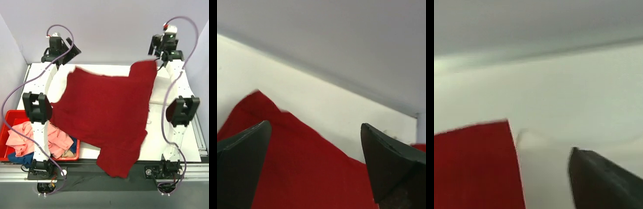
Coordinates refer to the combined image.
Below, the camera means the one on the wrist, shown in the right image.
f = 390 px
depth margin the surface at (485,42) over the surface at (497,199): 7.5 centimetres
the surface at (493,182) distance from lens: 38.3 centimetres
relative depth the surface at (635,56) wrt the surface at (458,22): 7.3 centimetres
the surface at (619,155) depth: 41.8 centimetres
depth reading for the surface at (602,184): 12.3 centimetres
